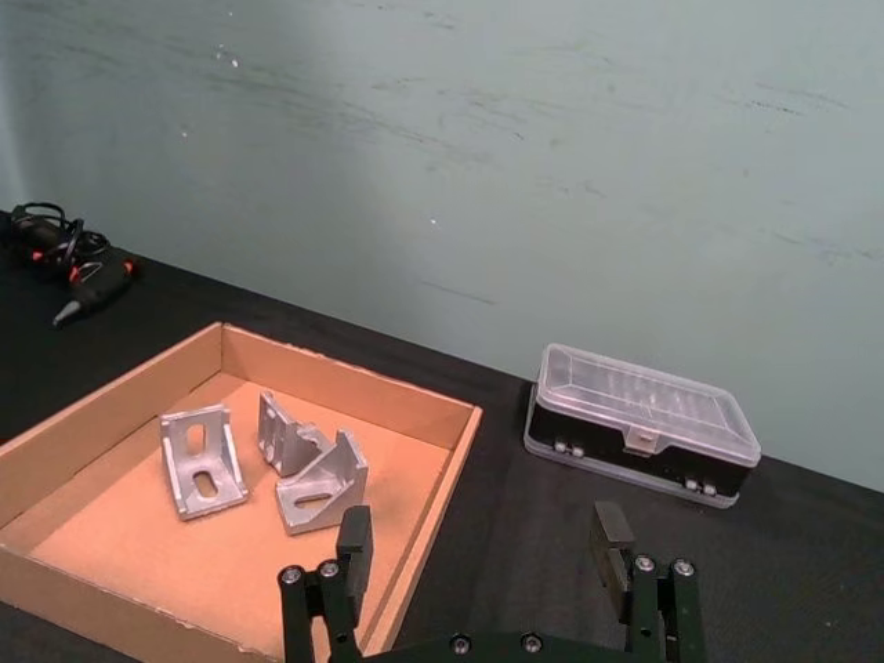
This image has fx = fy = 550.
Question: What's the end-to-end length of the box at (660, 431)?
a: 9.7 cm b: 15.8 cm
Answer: b

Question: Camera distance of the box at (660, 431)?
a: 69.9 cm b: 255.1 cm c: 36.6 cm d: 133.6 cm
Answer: c

